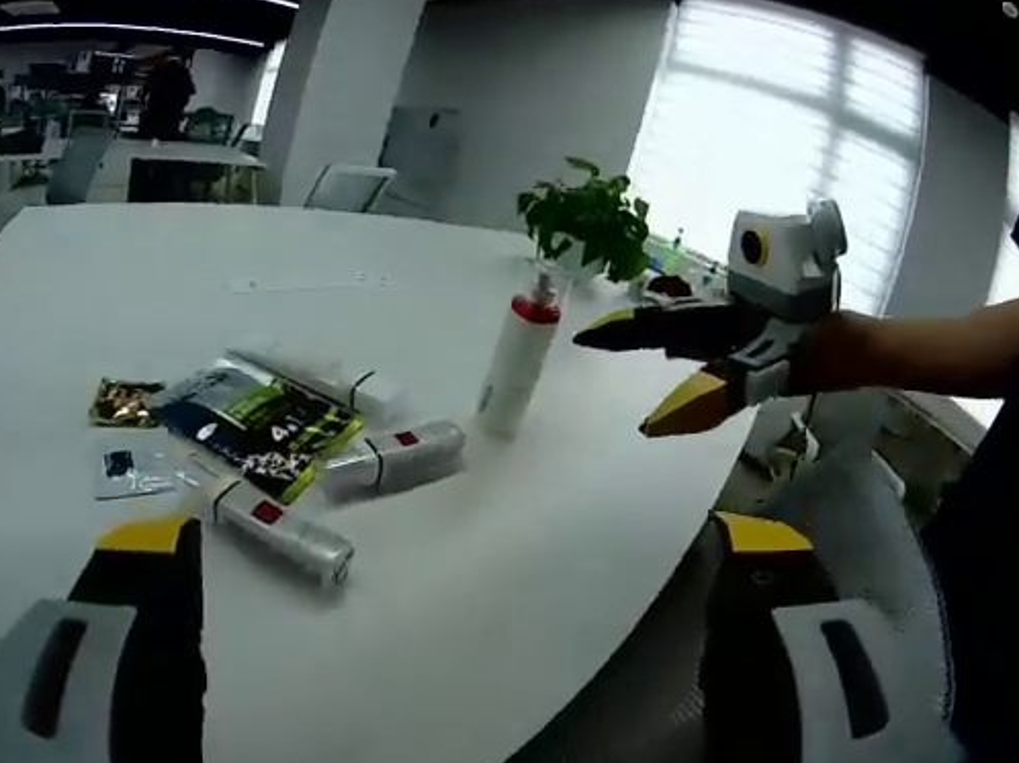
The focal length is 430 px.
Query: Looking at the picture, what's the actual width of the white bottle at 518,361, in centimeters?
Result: It measures about 4.4 cm.
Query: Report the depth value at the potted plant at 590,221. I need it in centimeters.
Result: It's 102.4 cm away.
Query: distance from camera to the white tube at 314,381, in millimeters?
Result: Approximately 378 mm.
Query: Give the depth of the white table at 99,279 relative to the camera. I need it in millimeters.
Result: About 449 mm.
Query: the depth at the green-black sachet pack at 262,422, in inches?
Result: 12.6 in, roughly.
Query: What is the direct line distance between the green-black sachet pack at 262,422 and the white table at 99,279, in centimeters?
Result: Estimated: 39.3 cm.
